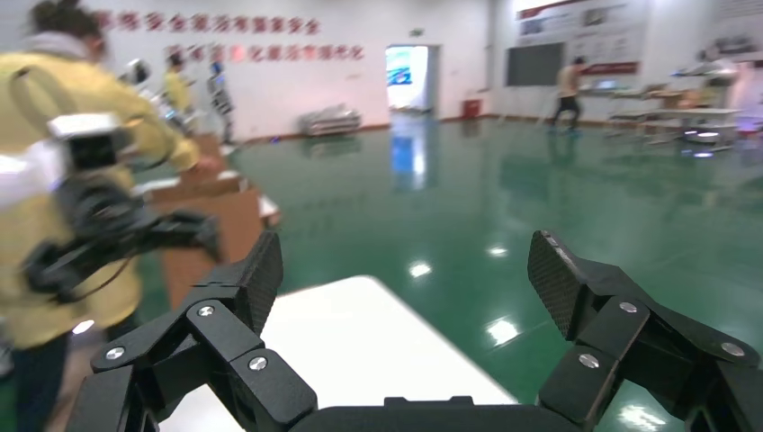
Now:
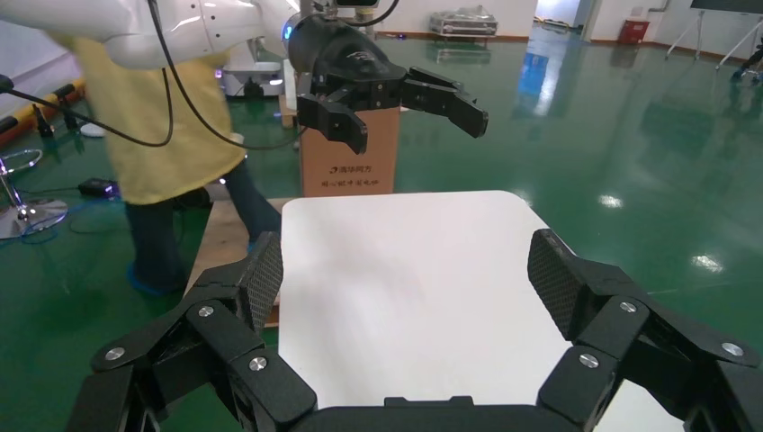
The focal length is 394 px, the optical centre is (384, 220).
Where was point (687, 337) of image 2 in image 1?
on the gripper
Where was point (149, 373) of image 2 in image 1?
on the gripper
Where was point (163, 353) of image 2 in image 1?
on the gripper
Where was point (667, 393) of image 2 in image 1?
on the gripper
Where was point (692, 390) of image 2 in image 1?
on the gripper
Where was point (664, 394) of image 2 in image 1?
on the gripper
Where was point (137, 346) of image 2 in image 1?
on the gripper
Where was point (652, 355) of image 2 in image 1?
on the gripper
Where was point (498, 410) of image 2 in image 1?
on the gripper
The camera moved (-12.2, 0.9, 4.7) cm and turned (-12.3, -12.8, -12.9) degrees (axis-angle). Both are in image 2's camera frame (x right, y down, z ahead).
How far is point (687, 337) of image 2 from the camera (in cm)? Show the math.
In image 1: it moves with the camera, so can't triangulate
Depth ≈ 9.0 cm
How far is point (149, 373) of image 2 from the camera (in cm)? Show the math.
In image 1: it moves with the camera, so can't triangulate
Depth ≈ 8.7 cm
